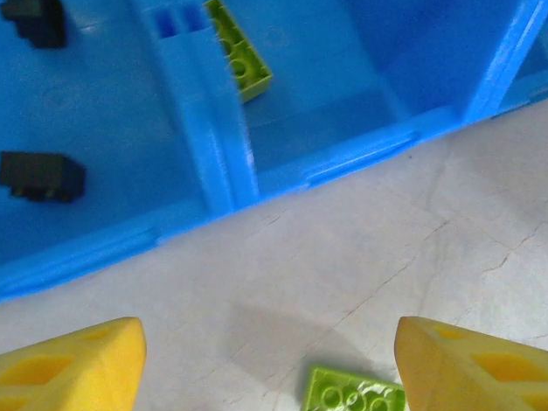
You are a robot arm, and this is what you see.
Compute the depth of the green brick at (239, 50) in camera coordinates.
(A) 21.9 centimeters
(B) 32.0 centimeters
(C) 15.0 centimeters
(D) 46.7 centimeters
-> A
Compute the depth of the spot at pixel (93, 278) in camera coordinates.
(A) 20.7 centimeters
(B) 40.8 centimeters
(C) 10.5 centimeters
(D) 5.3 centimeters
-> A
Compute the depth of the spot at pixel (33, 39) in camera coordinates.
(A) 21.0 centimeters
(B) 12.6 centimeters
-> A
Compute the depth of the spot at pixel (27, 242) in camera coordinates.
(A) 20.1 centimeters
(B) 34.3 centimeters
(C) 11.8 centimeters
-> A
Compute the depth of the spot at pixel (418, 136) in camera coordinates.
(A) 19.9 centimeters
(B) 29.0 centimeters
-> A
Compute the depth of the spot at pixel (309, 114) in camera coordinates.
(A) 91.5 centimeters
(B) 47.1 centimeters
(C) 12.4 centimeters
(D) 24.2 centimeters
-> D
